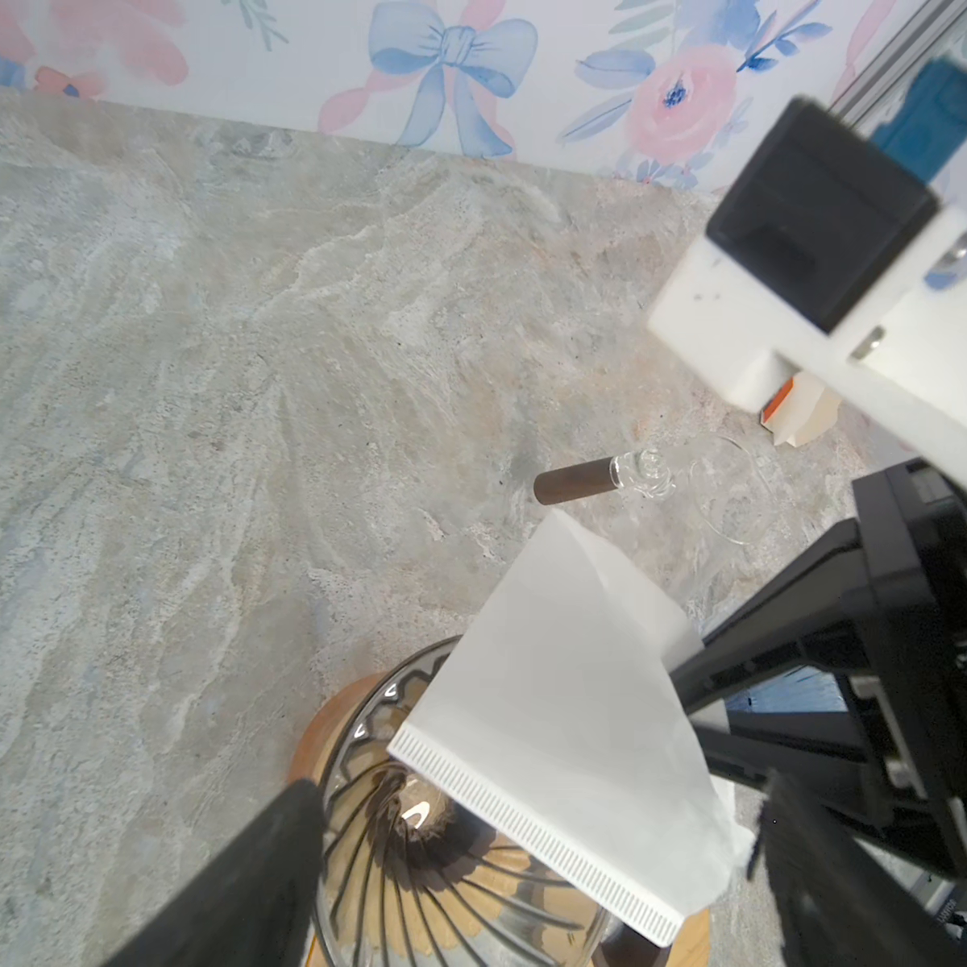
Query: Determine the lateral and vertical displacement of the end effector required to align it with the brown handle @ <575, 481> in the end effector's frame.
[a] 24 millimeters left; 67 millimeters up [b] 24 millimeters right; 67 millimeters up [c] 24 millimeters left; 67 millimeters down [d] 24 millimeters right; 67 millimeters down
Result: [d]
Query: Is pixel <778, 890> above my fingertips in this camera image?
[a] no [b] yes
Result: [a]
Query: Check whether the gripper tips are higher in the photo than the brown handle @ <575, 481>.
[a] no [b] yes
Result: [a]
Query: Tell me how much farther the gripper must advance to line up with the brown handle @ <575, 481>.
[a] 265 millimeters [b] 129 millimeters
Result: [a]
